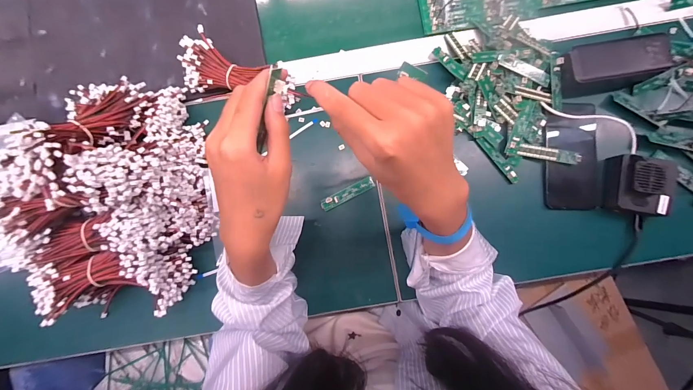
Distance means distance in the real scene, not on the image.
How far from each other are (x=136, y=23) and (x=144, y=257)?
37.2cm

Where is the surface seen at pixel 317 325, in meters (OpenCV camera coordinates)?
(-0.053, 0.240, 0.551)

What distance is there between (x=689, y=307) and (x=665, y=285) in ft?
0.28

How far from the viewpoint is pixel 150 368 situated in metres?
0.72

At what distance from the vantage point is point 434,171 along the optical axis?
0.21 m

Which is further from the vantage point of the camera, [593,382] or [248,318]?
[593,382]

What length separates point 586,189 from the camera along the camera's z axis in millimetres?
435

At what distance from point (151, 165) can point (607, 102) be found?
63.2cm

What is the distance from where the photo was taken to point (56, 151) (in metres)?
0.31

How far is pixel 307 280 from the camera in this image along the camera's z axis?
0.45 metres

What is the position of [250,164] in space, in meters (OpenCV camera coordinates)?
(-0.068, -0.022, 0.212)

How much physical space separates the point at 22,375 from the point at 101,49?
0.64m

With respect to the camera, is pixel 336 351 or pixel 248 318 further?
pixel 336 351

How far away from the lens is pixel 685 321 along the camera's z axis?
1.10 metres

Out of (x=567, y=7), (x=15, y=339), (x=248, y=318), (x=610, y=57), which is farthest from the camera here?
(x=15, y=339)

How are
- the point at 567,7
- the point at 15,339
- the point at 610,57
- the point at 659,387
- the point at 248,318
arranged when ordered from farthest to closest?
the point at 659,387 > the point at 15,339 > the point at 567,7 > the point at 610,57 > the point at 248,318

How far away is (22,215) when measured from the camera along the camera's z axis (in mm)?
339

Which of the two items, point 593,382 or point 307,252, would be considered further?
point 593,382

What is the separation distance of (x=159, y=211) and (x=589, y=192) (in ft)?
1.96

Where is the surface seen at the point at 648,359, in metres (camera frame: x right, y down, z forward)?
(0.732, 0.400, 0.729)

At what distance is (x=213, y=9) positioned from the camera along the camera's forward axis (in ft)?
1.56

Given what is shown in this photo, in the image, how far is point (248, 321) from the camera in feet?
1.04

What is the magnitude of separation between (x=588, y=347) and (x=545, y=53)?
0.74 meters
